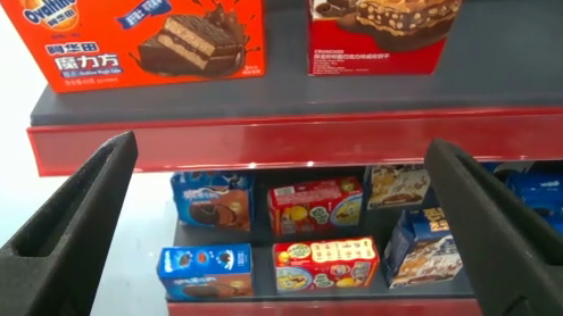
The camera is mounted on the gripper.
Q: Estimate depth: the orange box at pixel 125,23. Use centimeters. Number only.
A: 24.0
Q: please estimate depth for point 385,66
Use centimeters. Number only.
A: 28.4
Q: What's the camera depth reading for point 347,266 in centimeters? Number only.
A: 51.1
Q: 23cm — is point 223,260 closer than that to the camera?
A: no
